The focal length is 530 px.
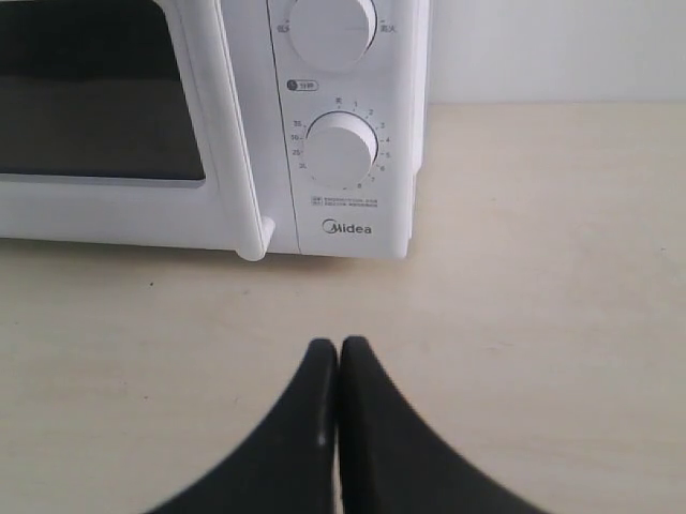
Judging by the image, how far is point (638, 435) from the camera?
11.24 inches

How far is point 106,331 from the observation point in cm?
37.1

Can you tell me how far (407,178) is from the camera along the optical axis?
1.160ft

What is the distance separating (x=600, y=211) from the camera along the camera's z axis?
453mm

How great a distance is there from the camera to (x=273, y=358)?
0.34m

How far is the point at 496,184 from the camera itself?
49.8 cm

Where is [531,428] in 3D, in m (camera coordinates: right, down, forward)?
(0.104, 0.107, 0.292)

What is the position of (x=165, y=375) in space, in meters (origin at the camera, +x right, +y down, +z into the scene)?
(-0.111, 0.089, 0.337)

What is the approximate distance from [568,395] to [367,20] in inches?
9.40

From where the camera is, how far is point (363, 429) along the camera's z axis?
0.08 m

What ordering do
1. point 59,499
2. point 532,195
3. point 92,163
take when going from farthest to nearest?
point 532,195, point 92,163, point 59,499

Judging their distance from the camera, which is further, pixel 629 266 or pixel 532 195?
pixel 532 195

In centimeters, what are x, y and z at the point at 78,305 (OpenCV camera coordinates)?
(-19.4, 5.3, 39.4)

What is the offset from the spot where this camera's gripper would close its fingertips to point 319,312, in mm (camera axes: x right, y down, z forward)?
(-14, 23, 254)

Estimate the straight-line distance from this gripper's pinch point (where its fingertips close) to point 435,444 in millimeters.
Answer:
46

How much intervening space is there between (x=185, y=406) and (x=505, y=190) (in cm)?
33.3

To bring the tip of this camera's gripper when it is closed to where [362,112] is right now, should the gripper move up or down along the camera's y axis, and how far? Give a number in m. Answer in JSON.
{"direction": "up", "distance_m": 0.106}

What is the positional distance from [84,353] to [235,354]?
10.3cm

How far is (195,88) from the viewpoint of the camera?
0.30 m

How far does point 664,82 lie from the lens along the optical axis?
602mm

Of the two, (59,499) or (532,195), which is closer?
(59,499)

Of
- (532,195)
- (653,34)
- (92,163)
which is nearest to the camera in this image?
(92,163)

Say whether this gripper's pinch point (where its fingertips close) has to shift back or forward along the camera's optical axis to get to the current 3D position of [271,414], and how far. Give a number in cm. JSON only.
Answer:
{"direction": "back", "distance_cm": 3.7}

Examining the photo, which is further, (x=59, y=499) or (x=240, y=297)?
(x=240, y=297)

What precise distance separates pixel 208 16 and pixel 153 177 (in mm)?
150

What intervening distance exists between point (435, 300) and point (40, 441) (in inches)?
10.23

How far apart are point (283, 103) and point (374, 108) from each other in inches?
2.22
